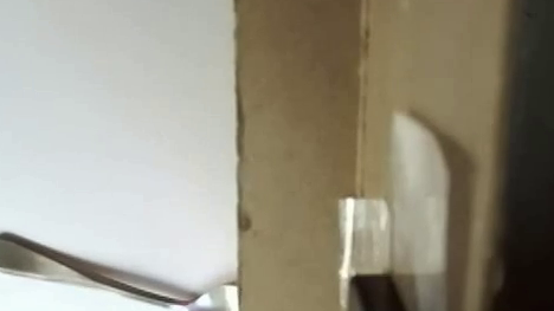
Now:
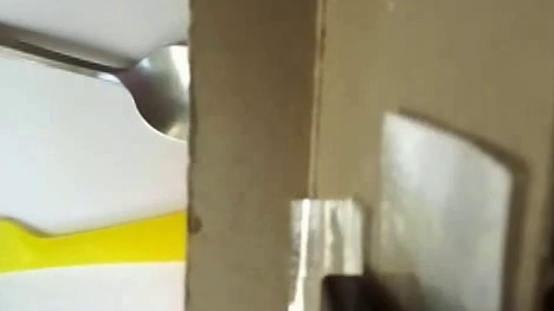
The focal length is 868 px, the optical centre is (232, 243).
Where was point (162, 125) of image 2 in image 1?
out of view
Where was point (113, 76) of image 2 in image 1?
[180, 307]
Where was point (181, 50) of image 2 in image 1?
[234, 288]
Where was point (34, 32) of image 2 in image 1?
[122, 272]
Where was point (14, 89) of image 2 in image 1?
out of view
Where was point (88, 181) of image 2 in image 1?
out of view
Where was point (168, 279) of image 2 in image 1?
out of view
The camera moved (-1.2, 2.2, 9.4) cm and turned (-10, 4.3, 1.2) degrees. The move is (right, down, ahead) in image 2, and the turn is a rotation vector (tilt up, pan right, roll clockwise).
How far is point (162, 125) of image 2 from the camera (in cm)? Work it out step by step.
In image 1: out of view, so can't triangulate
Depth ≈ 33.9 cm
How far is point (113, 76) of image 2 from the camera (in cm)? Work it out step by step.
In image 1: (180, 307)
Lens distortion: small
With the camera's turn undone = (180, 307) rotated by (10, -4.3, -1.2) degrees = (114, 157)
Shift in y = 157 − 76 = 81 px
Pixels from centre = 157 − 243 = -86 px
Depth = (focal length × move down − pixels from centre × move ahead) ÷ shift = (868 × 2.2 − (-86) × 9.4) ÷ 81 = (1909.6 − (-808.4)) ÷ 81 = 2718 ÷ 81 = 33.6 cm
